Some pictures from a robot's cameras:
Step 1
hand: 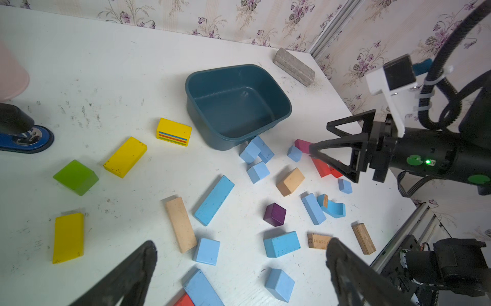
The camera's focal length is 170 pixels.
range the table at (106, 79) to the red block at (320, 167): 0.519 m
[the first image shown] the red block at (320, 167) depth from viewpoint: 0.462 m
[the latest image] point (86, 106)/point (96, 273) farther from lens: point (86, 106)
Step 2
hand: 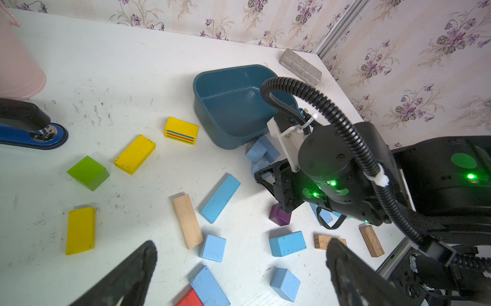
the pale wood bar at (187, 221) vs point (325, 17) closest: the pale wood bar at (187, 221)
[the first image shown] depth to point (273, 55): 0.648 m
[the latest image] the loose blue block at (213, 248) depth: 0.255 m
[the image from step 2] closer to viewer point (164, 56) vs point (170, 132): point (170, 132)
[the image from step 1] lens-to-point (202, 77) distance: 0.363 m
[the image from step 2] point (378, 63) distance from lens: 0.682 m
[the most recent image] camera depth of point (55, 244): 0.213 m
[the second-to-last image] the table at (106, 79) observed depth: 0.336 m
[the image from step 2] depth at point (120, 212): 0.253 m
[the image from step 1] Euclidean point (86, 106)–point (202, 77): 0.211 m
